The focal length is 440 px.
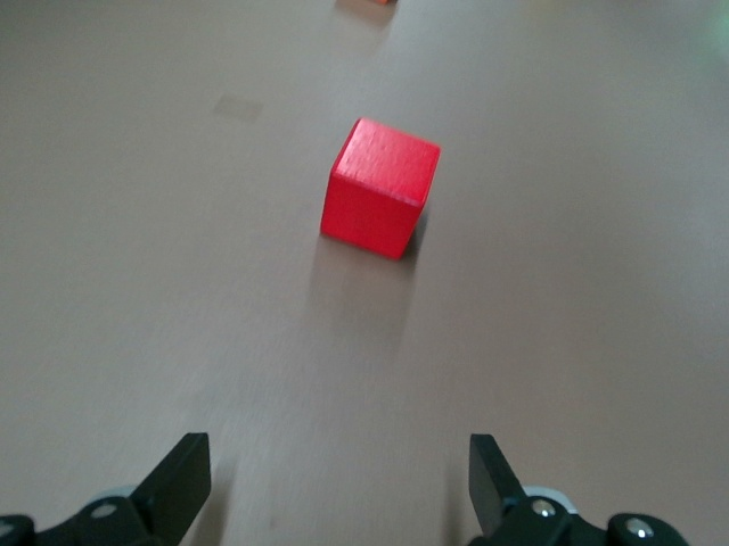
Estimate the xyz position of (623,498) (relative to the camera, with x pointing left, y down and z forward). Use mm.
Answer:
(-118, 103, 203)

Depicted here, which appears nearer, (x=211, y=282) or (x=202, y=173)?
(x=211, y=282)

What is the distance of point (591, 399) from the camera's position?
0.751 ft

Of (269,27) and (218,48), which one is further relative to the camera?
(269,27)

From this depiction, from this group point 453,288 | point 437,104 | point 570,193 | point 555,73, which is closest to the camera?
point 453,288

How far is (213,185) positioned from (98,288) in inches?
3.37

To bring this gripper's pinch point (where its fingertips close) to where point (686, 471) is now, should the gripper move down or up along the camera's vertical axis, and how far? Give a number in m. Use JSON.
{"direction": "down", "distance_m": 0.034}

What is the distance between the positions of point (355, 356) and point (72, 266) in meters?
0.144

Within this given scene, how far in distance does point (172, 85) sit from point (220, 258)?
15.1 centimetres

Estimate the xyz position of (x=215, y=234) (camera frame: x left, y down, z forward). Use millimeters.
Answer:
(83, -23, 239)

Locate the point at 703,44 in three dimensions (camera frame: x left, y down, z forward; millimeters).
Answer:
(-410, -285, 537)

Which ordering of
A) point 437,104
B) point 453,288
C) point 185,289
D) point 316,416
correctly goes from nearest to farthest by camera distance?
point 316,416 → point 185,289 → point 453,288 → point 437,104

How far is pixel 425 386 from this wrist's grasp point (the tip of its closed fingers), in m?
0.064

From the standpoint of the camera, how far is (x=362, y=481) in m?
0.185

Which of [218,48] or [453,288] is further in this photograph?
[218,48]

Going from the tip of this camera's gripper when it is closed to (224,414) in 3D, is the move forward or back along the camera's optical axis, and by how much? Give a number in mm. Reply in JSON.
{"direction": "forward", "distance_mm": 24}

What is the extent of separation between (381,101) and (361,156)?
13.3cm

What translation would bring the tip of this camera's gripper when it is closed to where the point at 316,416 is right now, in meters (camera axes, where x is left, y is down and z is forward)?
(0.013, 0.000, 0.031)

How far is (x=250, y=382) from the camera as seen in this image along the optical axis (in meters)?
0.198

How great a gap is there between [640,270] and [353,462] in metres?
0.229

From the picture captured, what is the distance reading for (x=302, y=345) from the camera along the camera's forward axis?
21.4 cm

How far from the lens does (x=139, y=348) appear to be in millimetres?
197

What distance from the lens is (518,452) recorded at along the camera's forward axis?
0.205m

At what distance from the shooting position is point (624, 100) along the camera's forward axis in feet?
1.373

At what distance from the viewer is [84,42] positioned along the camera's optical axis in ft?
1.005

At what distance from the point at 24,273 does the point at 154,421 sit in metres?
0.098

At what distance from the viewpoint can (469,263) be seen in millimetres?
265
